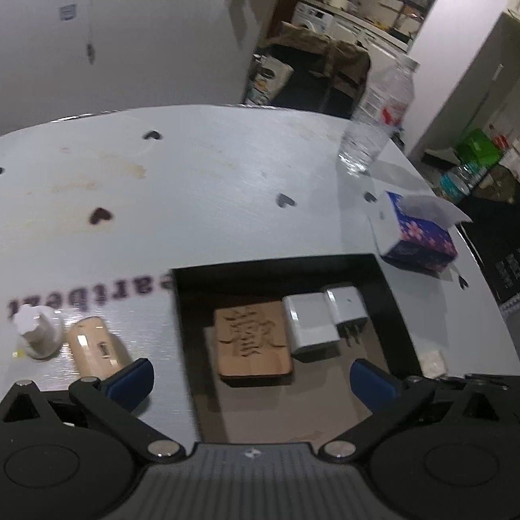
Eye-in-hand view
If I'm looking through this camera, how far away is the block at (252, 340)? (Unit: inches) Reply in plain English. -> Measured from the camera, the block at (252, 340) is 10.2 in away.
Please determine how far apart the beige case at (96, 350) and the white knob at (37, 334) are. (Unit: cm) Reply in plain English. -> The distance of the beige case at (96, 350) from the white knob at (37, 334) is about 6.6 cm.
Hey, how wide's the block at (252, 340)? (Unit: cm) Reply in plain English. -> Edge to edge, the block at (252, 340) spans 6.6 cm.
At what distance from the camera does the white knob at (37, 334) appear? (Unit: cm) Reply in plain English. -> Looking through the camera, the white knob at (37, 334) is about 20.6 cm away.
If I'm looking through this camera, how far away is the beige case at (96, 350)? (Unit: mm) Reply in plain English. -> In this image, the depth of the beige case at (96, 350) is roughly 204 mm.
